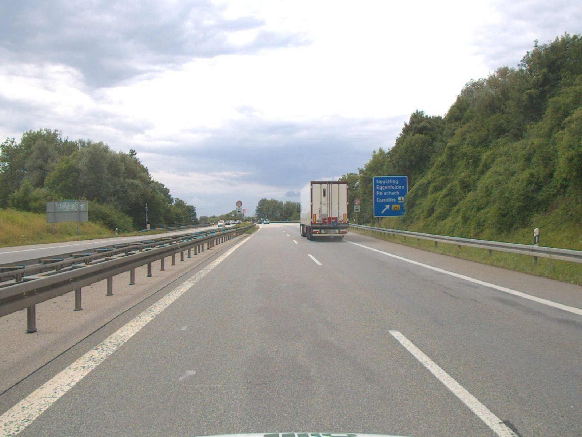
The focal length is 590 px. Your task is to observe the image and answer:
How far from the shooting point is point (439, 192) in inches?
1966

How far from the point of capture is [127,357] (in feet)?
21.3

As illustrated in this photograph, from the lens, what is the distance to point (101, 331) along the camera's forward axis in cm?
800

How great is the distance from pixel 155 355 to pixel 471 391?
3.37m

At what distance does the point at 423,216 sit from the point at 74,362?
1805 inches

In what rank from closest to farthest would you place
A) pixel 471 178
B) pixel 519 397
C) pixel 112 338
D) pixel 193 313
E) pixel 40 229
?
pixel 519 397 → pixel 112 338 → pixel 193 313 → pixel 471 178 → pixel 40 229

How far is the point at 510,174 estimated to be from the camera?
1373 inches

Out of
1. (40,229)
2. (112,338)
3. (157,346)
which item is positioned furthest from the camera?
(40,229)

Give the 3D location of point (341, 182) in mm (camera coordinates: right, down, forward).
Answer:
(3375, -2287, 39065)

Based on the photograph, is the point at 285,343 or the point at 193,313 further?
the point at 193,313

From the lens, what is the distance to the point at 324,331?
8159 mm

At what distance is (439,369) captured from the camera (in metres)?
6.20

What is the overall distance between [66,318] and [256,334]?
332 centimetres

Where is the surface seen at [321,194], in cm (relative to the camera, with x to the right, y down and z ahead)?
(204, -153, 3897)

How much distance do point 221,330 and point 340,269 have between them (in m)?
10.3

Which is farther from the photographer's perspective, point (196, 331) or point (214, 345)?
point (196, 331)

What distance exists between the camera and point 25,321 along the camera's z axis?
9166 mm

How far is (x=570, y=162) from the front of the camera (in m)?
25.4

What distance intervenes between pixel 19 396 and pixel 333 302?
22.6 feet

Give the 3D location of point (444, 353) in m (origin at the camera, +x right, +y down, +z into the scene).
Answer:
(1.80, 1.51, 6.94)

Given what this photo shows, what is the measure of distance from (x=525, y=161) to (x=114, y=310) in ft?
91.8

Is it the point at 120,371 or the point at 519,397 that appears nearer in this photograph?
the point at 519,397

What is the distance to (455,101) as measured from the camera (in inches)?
2800
